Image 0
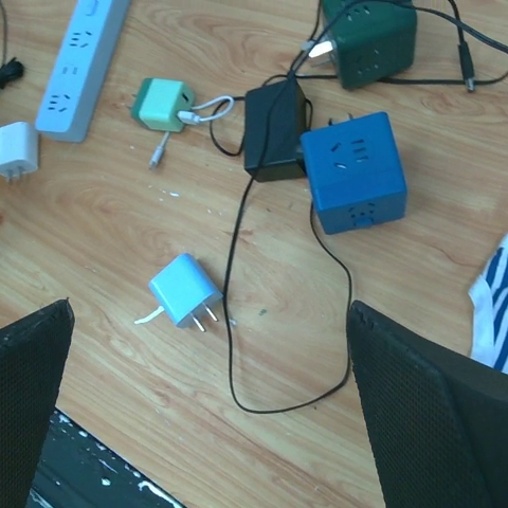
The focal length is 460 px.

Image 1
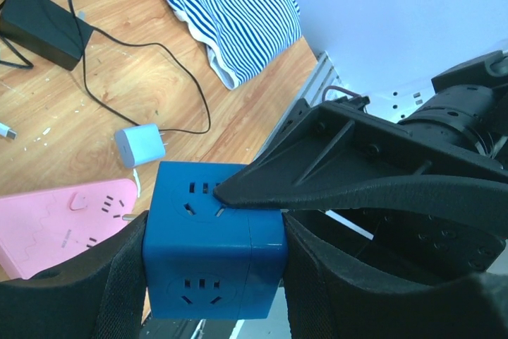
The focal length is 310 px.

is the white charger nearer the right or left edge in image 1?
left
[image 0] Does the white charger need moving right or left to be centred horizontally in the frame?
right
